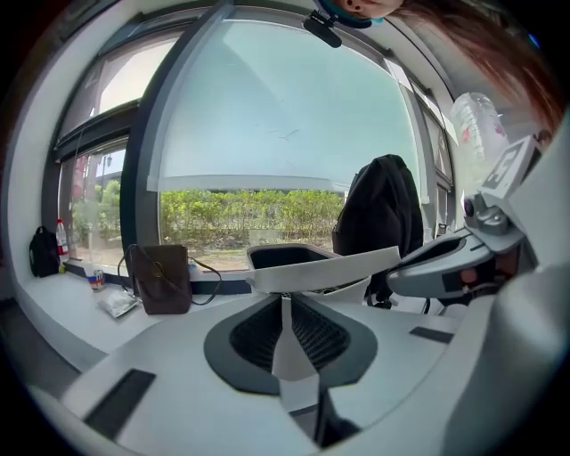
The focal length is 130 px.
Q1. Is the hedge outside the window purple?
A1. No, it's green.

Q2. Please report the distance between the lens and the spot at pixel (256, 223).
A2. Around 51.4 centimeters.

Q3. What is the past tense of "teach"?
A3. Taught

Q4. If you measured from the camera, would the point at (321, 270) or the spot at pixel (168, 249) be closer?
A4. The point at (321, 270) is the nearer one.

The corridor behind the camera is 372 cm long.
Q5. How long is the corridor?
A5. 372 cm

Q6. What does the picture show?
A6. A fisheye view from a gripper shows bags and other items along a white ledge by large windows, with greenery outside and part of a person at the top.

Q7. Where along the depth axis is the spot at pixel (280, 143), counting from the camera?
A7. About 46.8 centimeters.

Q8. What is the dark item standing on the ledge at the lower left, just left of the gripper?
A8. It is a brown handbag with a strap.

